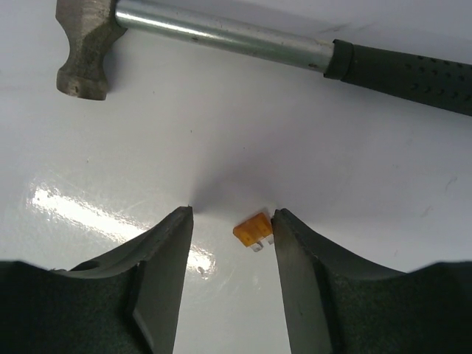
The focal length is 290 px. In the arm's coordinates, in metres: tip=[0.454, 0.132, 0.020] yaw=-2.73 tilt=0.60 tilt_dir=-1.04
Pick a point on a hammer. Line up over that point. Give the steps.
Hammer: at (221, 37)
Where the gripper would land: (228, 211)
Gap right in the image ≈ 0.000 m
Gap up in the image ≈ 0.081 m
Image right, in the arm's axes = (cos(yaw), sin(yaw)) = (cos(-2.73), sin(-2.73)) = (-0.916, -0.400)
Image up, in the arm's axes = (-sin(yaw), cos(yaw)) = (0.400, -0.916)
Move = gap right · image right + gap up · image up = 0.000 · (-0.916, -0.400) + 0.081 · (0.400, -0.916) = (0.032, -0.074) m
Goal = tip + move = (0.454, 0.132) + (0.032, -0.074) = (0.486, 0.058) m
Distance to move = √(0.032² + (-0.074)²) = 0.081 m
Lined up already (within 0.02 m)? 0.081 ≥ 0.02, so no
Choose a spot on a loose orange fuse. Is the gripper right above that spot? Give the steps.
Loose orange fuse: at (251, 231)
Where the gripper would land: (228, 211)
Gap right in the image ≈ 0.013 m
Gap up in the image ≈ -0.011 m
Image right, in the arm's axes = (cos(yaw), sin(yaw)) = (cos(-2.73), sin(-2.73)) = (-0.916, -0.400)
Image up, in the arm's axes = (-sin(yaw), cos(yaw)) = (0.400, -0.916)
Move = gap right · image right + gap up · image up = 0.013 · (-0.916, -0.400) + (-0.011) · (0.400, -0.916) = (-0.016, 0.005) m
Goal = tip + move = (0.454, 0.132) + (-0.016, 0.005) = (0.438, 0.137) m
Distance to move = √((-0.016)² + 0.005²) = 0.017 m
Lined up (within 0.02 m)? 0.017 < 0.02, so yes
